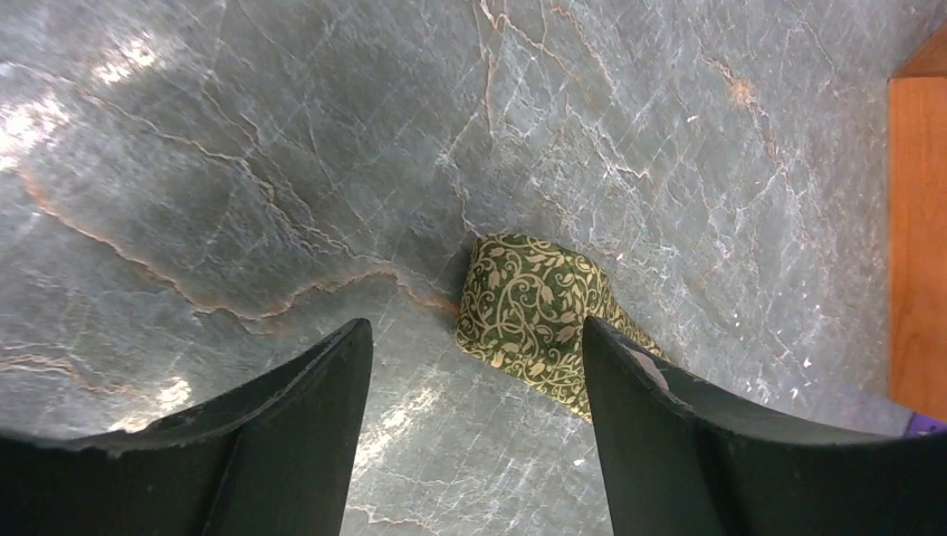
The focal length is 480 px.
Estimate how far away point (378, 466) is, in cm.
18.1
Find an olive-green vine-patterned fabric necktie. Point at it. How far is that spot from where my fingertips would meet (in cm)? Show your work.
Where the fingertips would meet: at (474, 329), depth ~ 14.9 cm
Olive-green vine-patterned fabric necktie: at (537, 287), depth ~ 15.7 cm
Ahead = object depth - fingertip depth = 15.7 - 14.9 = 0.8 cm
Right of the fingertips ~ 2.0 cm
Down from the fingertips ~ -1.3 cm
Distance = sqrt(ahead**2 + right**2 + down**2) = sqrt(0.8**2 + 2.0**2 + (-1.3)**2) = 2.5 cm
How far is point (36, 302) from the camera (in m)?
0.116
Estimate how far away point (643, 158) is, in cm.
21.1
